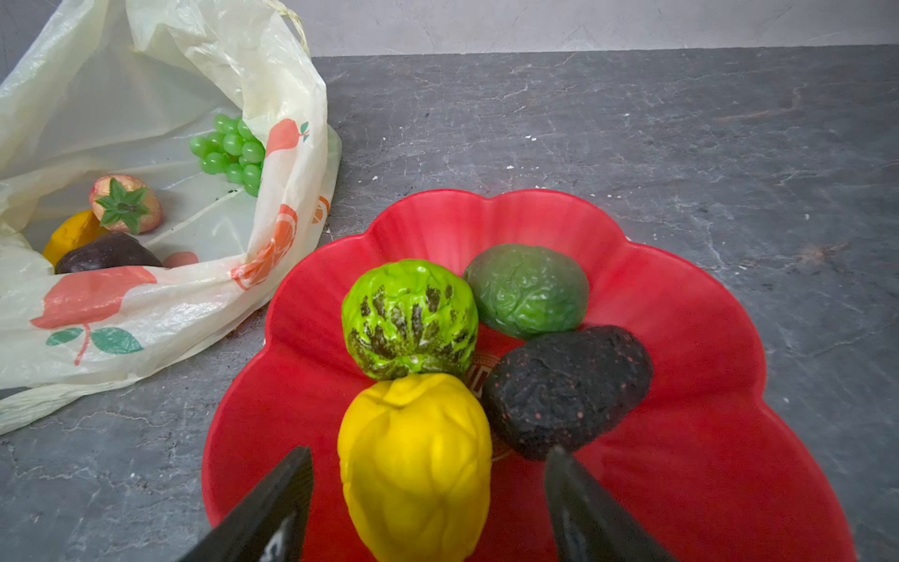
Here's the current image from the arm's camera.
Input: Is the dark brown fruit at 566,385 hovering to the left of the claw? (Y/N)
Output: N
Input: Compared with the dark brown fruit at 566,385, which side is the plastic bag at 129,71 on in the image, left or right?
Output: left
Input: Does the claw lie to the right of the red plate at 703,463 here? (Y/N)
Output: N
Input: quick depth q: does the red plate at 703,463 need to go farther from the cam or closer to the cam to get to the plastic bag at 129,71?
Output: farther
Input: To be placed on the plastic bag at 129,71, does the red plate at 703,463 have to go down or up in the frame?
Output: up
